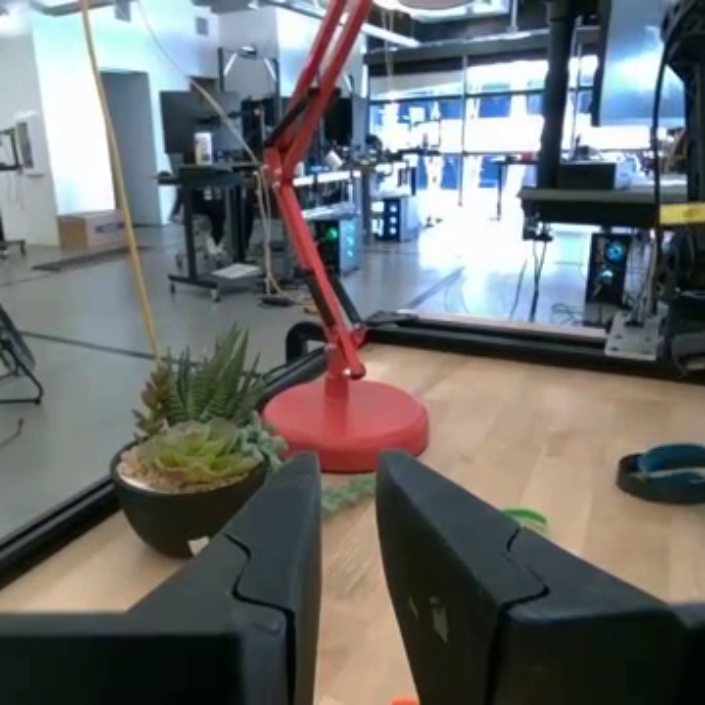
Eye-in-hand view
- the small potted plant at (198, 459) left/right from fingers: left by 6.3 centimetres
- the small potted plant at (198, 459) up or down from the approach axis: down
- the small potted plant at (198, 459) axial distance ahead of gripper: 23.9 centimetres
